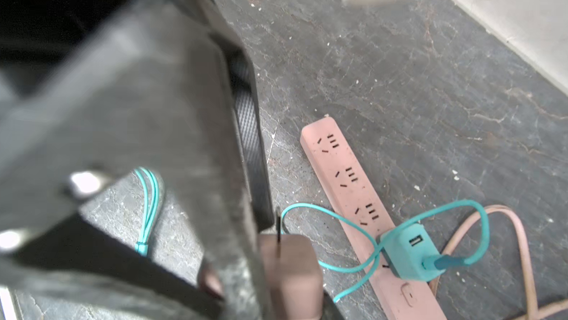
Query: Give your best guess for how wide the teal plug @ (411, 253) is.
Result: About 0.044 metres
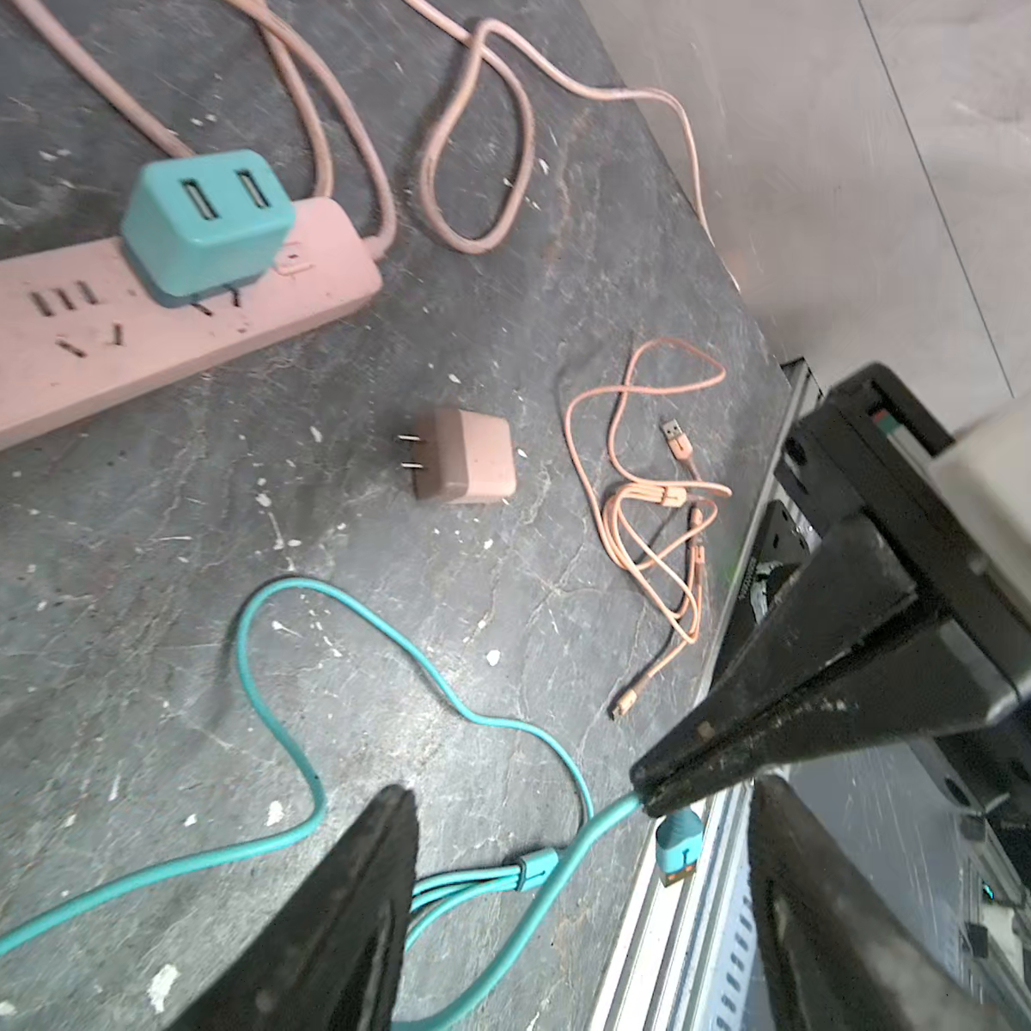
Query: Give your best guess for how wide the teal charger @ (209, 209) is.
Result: About 0.054 metres
